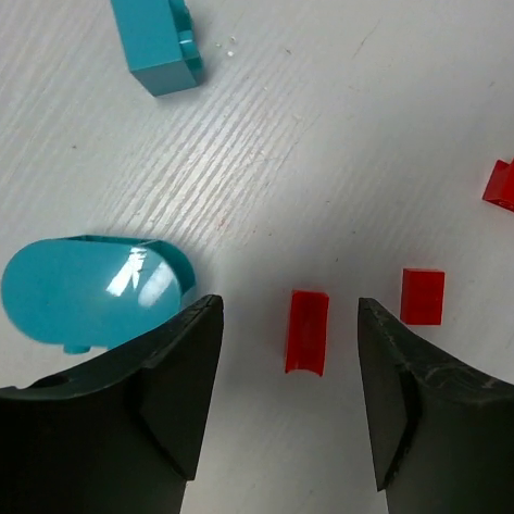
To find the small teal brick at [153, 20] in a copy of this photo rotated 180 degrees, should you look on the right or left?
1) right
2) left
1
In a selfie-style mirrored version of this photo, is the small teal brick at [153, 20] on the right side?
1) yes
2) no
1
If the robot's leftward approach in the camera view was meant to end in line with the rounded teal lego at [84, 291], which error did it make, overshot or stopped short?
1) stopped short
2) overshot
1
If this image is rotated 90 degrees counterclockwise, would the rounded teal lego at [84, 291] end up above or below the gripper?
1) above
2) below
2
